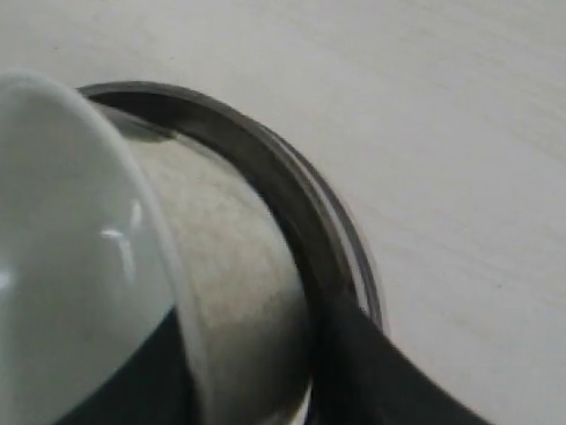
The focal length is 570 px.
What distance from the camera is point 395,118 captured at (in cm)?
21.7

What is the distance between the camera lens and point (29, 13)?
0.274 m

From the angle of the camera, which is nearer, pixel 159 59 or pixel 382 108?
pixel 382 108

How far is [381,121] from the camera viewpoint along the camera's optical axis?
0.218 m

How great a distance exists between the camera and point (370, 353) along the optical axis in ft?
0.299

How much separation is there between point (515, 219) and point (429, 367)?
0.194 feet

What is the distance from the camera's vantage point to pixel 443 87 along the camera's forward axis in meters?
0.213

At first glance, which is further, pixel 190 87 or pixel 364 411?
pixel 190 87

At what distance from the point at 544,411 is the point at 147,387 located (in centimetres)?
15.7

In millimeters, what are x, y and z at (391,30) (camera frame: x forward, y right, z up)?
(221, 43, 71)

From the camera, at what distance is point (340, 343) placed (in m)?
0.094

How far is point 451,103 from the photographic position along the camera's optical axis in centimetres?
21.1

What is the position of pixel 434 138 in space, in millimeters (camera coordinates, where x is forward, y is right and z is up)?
(212, 56, 27)

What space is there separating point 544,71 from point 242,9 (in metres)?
0.122

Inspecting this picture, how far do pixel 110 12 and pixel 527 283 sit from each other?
0.210 m

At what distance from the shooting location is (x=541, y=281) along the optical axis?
197 millimetres

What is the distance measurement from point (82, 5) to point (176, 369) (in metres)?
0.232

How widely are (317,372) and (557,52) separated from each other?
155mm

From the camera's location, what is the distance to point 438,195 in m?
0.209

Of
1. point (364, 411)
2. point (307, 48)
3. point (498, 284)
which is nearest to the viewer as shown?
point (364, 411)

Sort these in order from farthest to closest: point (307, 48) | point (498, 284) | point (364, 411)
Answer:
point (307, 48)
point (498, 284)
point (364, 411)

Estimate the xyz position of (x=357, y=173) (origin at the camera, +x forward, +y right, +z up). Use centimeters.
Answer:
(21.8, 2.8, 1.5)

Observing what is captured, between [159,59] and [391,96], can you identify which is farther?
[159,59]
